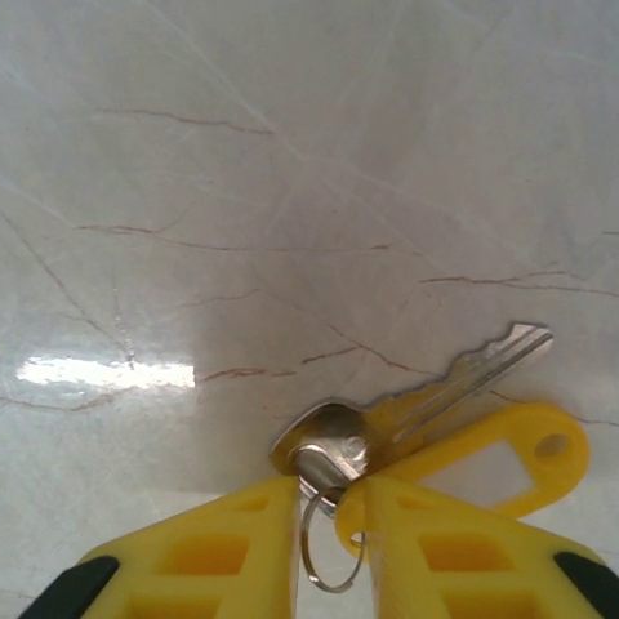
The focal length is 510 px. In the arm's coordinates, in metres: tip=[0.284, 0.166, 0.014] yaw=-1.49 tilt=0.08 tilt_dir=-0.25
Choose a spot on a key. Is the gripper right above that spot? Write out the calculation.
Key: pixel (343, 441)
Spot straight below the gripper: (331, 496)
Offset right in the image ≈ 0.003 m
Offset up in the image ≈ 0.011 m
Image right, in the arm's axes = (cos(yaw), sin(yaw)) = (cos(-1.49), sin(-1.49)) = (0.081, -0.997)
Image up, in the arm's axes = (-sin(yaw), cos(yaw)) = (0.997, 0.081)
Move = offset right × image right + offset up × image up = 0.003 × (0.081, -0.997) + 0.011 × (0.997, 0.081) = (0.011, -0.002) m
New position = tip + move = (0.284, 0.166) + (0.011, -0.002) = (0.295, 0.164) m
Distance to move = √(0.011² + (-0.002)²) = 0.011 m
Lined up (within 0.02 m)? 0.011 < 0.02, so yes
